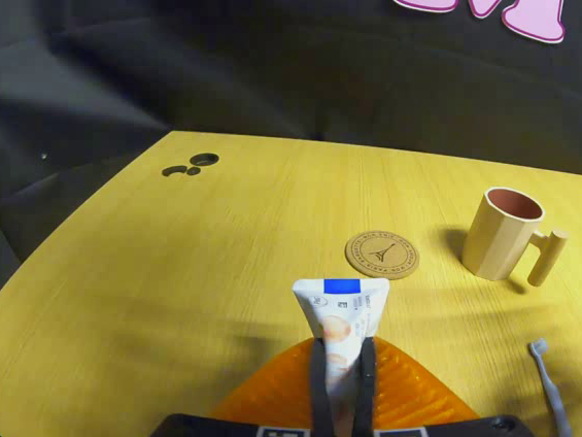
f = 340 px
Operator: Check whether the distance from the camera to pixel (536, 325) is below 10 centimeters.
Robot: no
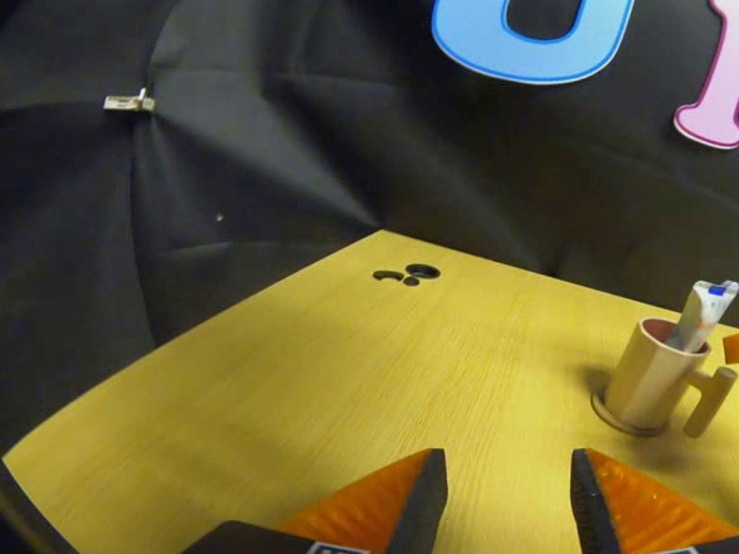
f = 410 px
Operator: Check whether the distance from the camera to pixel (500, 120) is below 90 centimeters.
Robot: yes
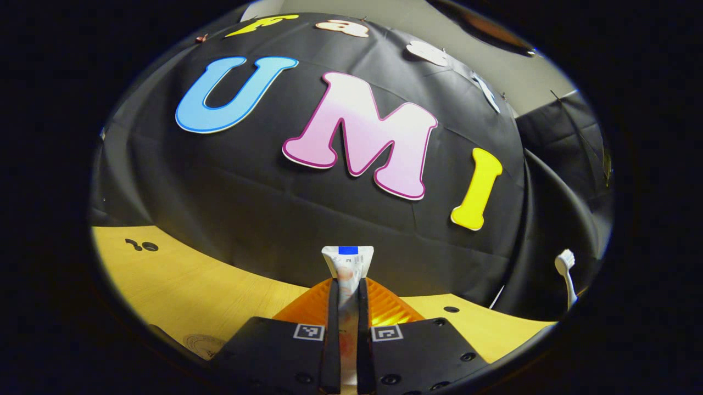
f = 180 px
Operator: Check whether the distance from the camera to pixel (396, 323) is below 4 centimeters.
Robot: no
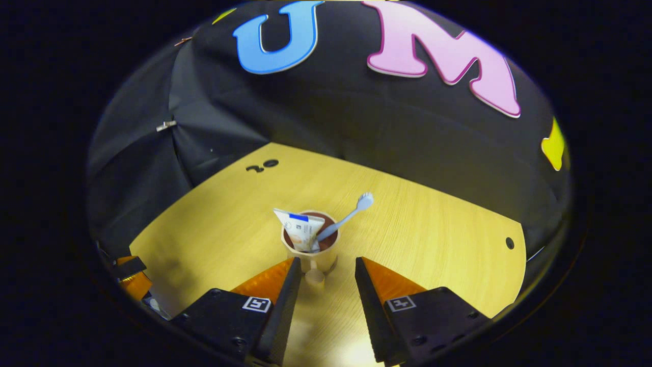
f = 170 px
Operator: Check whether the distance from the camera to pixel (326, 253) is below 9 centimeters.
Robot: no
